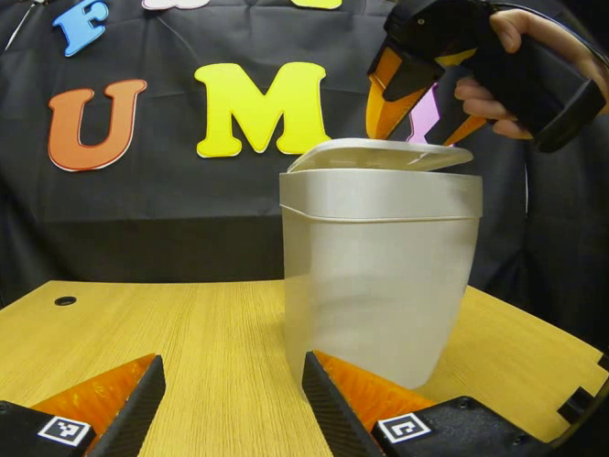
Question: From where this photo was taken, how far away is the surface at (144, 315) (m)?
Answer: 0.45 m

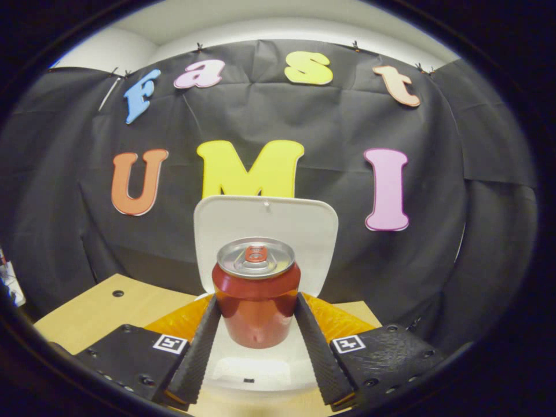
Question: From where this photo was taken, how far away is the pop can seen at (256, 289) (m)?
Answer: 0.10 m

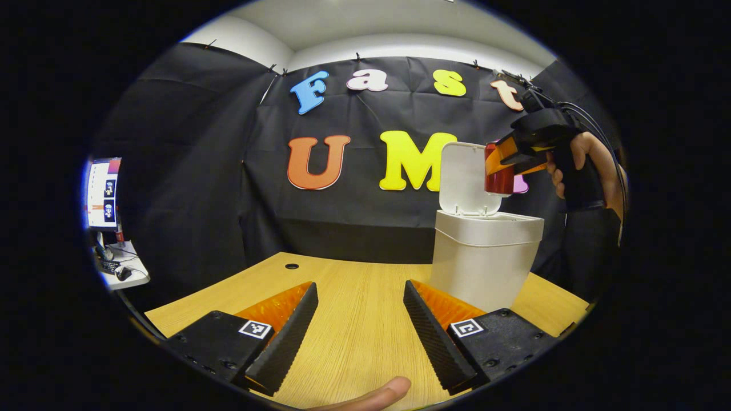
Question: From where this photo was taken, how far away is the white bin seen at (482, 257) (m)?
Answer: 0.22 m

